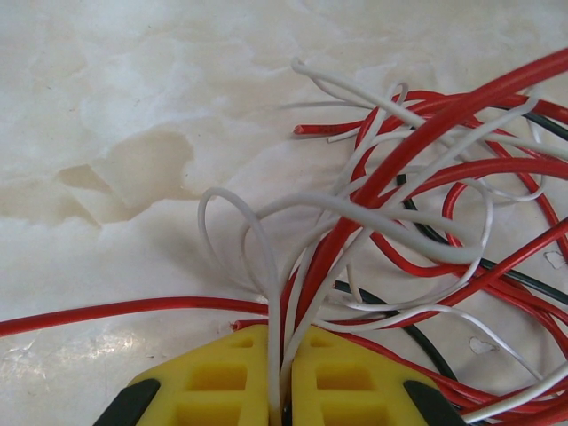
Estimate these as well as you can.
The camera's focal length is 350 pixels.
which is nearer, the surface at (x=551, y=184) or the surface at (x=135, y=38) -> The surface at (x=135, y=38)
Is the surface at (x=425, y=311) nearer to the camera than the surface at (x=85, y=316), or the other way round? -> The surface at (x=85, y=316)
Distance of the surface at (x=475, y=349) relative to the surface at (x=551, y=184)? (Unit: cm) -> About 8.1 cm
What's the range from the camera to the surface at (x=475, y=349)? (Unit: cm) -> About 11.9 cm
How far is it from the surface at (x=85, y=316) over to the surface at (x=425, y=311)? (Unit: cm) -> About 10.4 cm
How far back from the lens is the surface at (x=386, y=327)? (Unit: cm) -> About 11.2 cm
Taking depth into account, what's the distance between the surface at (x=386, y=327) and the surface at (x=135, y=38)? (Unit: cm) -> About 12.9 cm
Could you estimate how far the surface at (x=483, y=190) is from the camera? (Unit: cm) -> About 13.0 cm
